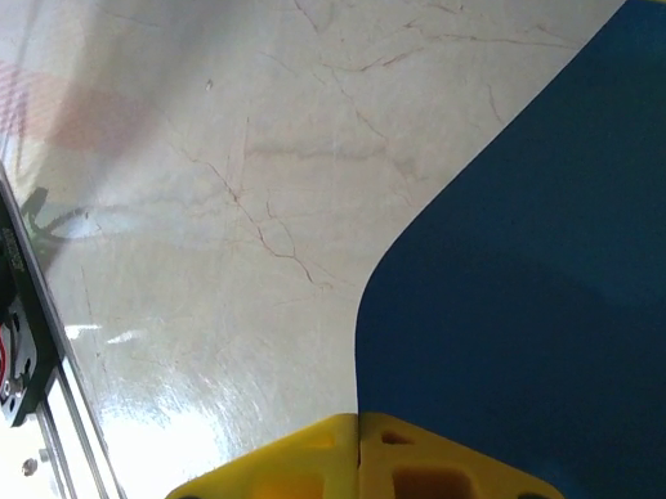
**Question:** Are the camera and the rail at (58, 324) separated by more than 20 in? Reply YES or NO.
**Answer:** NO.

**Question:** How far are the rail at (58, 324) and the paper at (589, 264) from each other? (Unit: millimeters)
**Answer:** Approximately 298 mm.

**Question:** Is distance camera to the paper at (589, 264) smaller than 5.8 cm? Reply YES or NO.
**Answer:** NO.

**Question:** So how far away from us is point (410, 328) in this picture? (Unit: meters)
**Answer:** Approximately 0.132 m.

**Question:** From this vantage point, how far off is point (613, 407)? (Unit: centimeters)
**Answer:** Approximately 10.2 cm.

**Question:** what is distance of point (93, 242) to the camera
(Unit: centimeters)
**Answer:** Approximately 27.9 cm.

